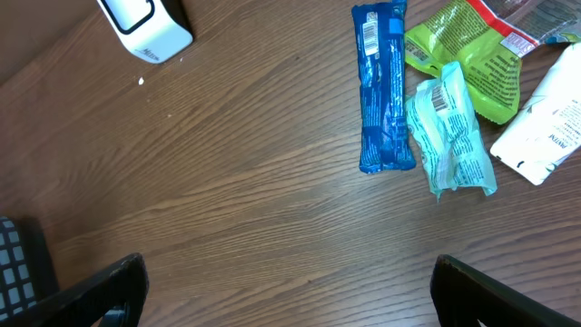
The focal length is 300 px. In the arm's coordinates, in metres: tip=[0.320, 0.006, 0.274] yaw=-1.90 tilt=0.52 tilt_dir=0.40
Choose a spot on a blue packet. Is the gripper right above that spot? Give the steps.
Blue packet: pixel (378, 18)
Spot straight below the gripper: (371, 180)
Gap right in the image ≈ 0.007 m
Gap up in the image ≈ 0.182 m
Image right, in the arm's axes = (cos(yaw), sin(yaw)) = (cos(-1.90), sin(-1.90)) = (-0.323, -0.946)
Image up, in the arm's axes = (-sin(yaw), cos(yaw)) = (0.946, -0.323)
Move = gap right × image right + gap up × image up = 0.007 × (-0.323, -0.946) + 0.182 × (0.946, -0.323) = (0.170, -0.065) m
Target = tip + move = (0.320, 0.006) + (0.170, -0.065) = (0.490, -0.059) m
Distance to move = √(0.170² + (-0.065)²) = 0.182 m
Lined up (within 0.02 m)? 0.182 ≥ 0.02, so no
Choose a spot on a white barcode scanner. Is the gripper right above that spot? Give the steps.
White barcode scanner: pixel (148, 22)
Spot straight below the gripper: (371, 180)
Gap right in the image ≈ -0.291 m
Gap up in the image ≈ 0.210 m
Image right, in the arm's axes = (cos(yaw), sin(yaw)) = (cos(-1.90), sin(-1.90)) = (-0.323, -0.946)
Image up, in the arm's axes = (-sin(yaw), cos(yaw)) = (0.946, -0.323)
Move = gap right × image right + gap up × image up = -0.291 × (-0.323, -0.946) + 0.210 × (0.946, -0.323) = (0.293, 0.207) m
Target = tip + move = (0.320, 0.006) + (0.293, 0.207) = (0.613, 0.213) m
Distance to move = √(0.293² + 0.207²) = 0.359 m
Lined up (within 0.02 m)? 0.359 ≥ 0.02, so no
